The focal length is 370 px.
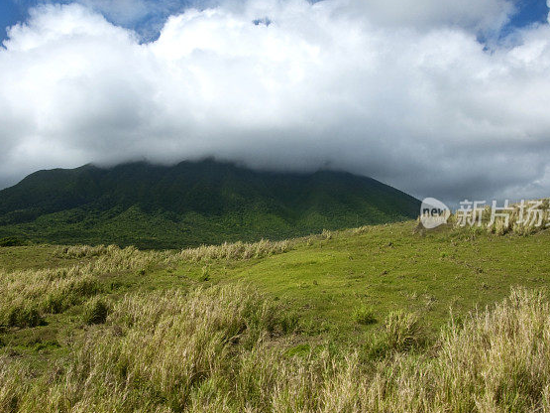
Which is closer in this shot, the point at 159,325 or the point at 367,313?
the point at 159,325

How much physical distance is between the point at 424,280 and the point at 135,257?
26.4m

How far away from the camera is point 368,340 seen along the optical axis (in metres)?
8.05

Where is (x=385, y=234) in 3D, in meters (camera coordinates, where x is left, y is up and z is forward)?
(-8.08, -2.16, 27.94)

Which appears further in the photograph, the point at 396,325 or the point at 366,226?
the point at 366,226

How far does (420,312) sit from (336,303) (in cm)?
281

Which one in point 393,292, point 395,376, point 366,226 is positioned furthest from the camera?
point 366,226

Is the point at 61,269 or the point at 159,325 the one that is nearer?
the point at 159,325

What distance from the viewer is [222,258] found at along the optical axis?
30.8m

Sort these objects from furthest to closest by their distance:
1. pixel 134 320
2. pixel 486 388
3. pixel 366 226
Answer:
1. pixel 366 226
2. pixel 134 320
3. pixel 486 388

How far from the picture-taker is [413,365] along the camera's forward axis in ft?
19.6

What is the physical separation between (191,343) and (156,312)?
391 centimetres

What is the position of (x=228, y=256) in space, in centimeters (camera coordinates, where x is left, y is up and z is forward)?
(406, -433, 3093)

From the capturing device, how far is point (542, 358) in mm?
5151

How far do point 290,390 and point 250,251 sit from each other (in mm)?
26957

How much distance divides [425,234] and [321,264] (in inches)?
341

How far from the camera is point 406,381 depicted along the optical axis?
15.3 feet

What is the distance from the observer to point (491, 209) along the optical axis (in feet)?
93.3

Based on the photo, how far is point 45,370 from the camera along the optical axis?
6.30 m

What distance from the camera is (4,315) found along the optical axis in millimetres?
10339

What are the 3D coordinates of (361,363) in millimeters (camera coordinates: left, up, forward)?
(-1448, -2703, 6378)

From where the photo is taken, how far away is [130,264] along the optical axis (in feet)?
94.2

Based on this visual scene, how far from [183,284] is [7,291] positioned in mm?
8363
